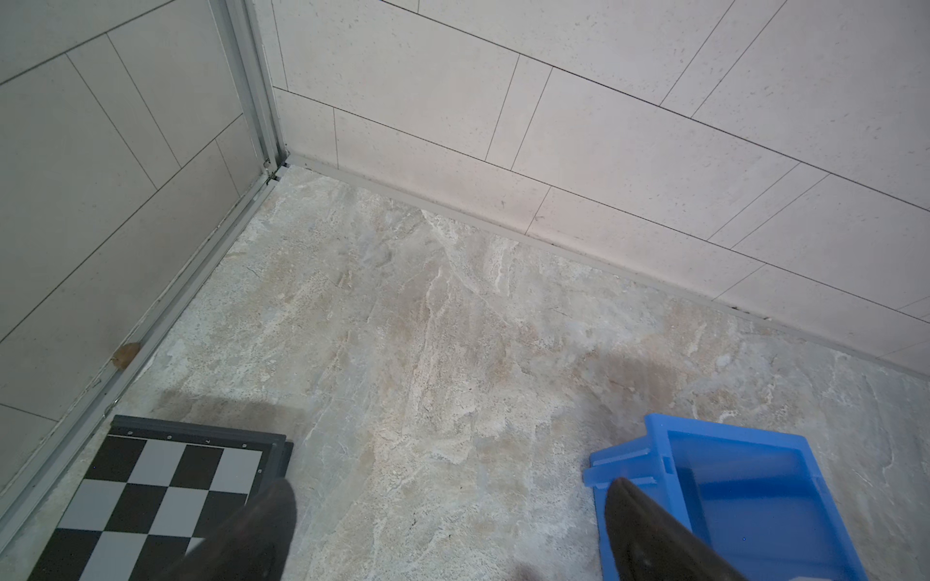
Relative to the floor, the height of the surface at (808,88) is 23.7 centimetres.
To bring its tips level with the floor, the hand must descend 22.1 centimetres.
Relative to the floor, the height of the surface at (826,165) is 19.0 centimetres.
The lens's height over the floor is 32.6 centimetres.
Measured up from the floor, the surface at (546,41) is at 20.1 centimetres.
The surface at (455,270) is 0.0 centimetres above the floor.
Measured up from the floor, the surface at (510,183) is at 5.0 centimetres.
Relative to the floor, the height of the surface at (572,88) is 17.3 centimetres.
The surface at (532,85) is 16.4 centimetres above the floor.
